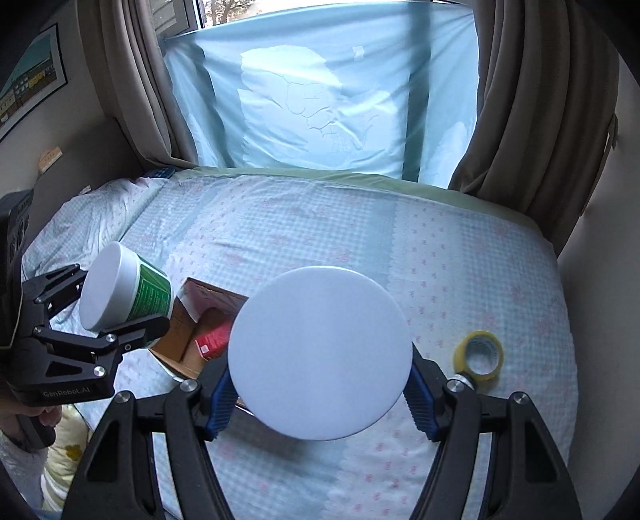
Depth to the spot at (475,342), please. Give it in centimeters. Answer: The camera is 38.1 centimetres from the spot at (475,342).
Which of these two is further from the camera: the spot at (467,122), the spot at (223,314)? Answer: The spot at (467,122) is further.
Measure the spot at (467,122) to the spot at (227,112), straight line. Give it in centimeters. Answer: Estimated: 103.3 centimetres.
How much distance separates the camera from the spot at (227,112)? Give it in centimeters. Answer: I'd estimate 90.8 centimetres.
Which has more distance from the camera: the spot at (257,295) or the spot at (208,131)? Answer: That would be the spot at (208,131).
distance from camera to the spot at (255,267)? Give it in centimeters. Answer: The depth is 56.6 centimetres.
